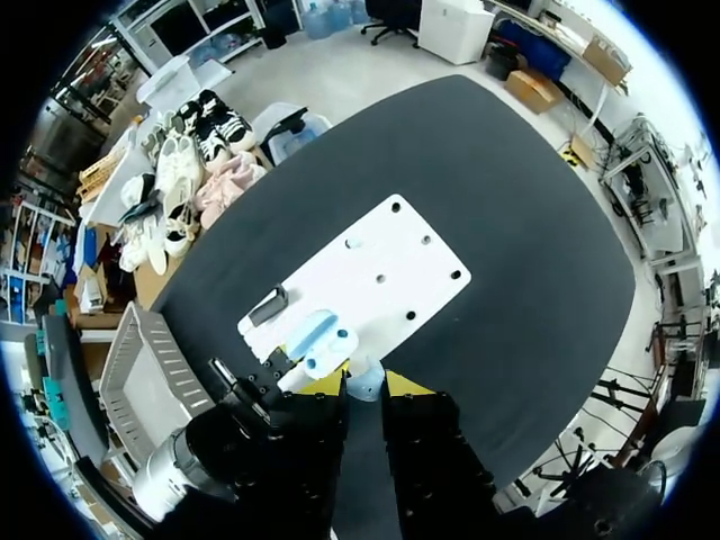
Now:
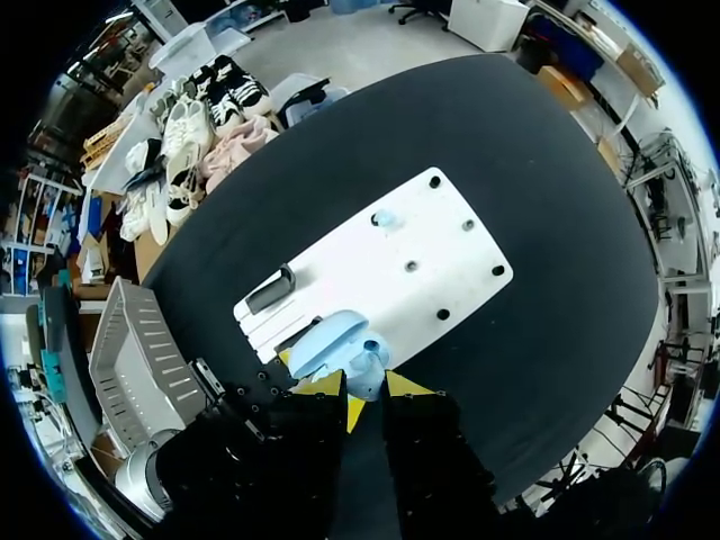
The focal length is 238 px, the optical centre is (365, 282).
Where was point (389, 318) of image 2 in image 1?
[366, 322]
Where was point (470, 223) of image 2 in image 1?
[427, 238]
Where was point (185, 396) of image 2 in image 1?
[196, 404]
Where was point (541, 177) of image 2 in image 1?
[495, 188]
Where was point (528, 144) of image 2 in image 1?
[482, 160]
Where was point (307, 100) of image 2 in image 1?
[288, 130]
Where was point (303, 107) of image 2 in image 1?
[284, 137]
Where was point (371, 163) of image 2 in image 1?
[344, 196]
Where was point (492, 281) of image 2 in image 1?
[451, 285]
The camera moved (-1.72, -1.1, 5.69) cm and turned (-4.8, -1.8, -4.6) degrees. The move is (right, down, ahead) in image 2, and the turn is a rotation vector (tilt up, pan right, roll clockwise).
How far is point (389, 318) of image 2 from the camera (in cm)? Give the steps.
In image 1: (366, 322)
Lens distortion: small
Without the rotation = (366, 322) rotated by (4.8, 1.8, 4.6) degrees = (371, 302)
Parallax in x = 371 - 389 = -18 px
Pixels from centre = 371 - 365 = 6 px
Depth = (focal length * move right - pixels from centre * move ahead) / parallax = (238 * (-1.72) - 6 * 5.69) / (-18) = (-409.36 - 34.14) / (-18) = -443.5 / (-18) = 24.6 cm
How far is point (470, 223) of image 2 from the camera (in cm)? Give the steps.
In image 1: (427, 238)
Lens distortion: too large to triangulate
Depth: about 23.4 cm
